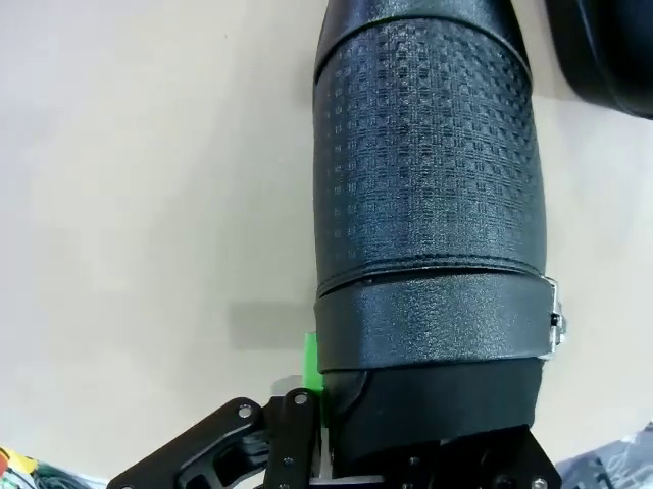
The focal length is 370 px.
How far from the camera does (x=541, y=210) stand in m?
0.099

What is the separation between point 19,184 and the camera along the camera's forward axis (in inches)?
5.63

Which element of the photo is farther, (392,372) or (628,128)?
(628,128)

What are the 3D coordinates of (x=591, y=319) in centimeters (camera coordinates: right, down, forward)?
(16.8, 4.3, 18.9)

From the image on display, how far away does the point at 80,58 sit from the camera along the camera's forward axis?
12.5 cm

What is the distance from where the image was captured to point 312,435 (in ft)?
0.289

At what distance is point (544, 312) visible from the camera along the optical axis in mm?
87

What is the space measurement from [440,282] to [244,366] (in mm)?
134

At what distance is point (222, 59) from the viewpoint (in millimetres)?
132

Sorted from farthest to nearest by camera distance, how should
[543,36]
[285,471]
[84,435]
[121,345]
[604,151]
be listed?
1. [84,435]
2. [121,345]
3. [604,151]
4. [543,36]
5. [285,471]

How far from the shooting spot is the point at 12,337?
0.176 meters

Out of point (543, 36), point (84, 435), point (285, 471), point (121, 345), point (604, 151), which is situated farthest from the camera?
point (84, 435)

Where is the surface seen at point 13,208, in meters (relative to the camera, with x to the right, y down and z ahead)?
(-0.169, -0.024, 0.147)

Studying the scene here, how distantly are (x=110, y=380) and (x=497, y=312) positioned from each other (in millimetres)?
212

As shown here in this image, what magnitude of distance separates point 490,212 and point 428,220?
0.017 m

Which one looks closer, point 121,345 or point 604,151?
point 604,151

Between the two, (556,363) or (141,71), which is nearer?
(141,71)

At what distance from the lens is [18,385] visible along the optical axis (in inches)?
7.54

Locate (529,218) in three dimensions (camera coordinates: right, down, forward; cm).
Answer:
(5.8, -1.0, 9.4)

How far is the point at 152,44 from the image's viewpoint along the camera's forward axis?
127 mm

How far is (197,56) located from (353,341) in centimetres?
12.6

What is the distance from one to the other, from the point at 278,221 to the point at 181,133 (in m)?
0.057

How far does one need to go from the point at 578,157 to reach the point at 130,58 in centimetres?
21.7
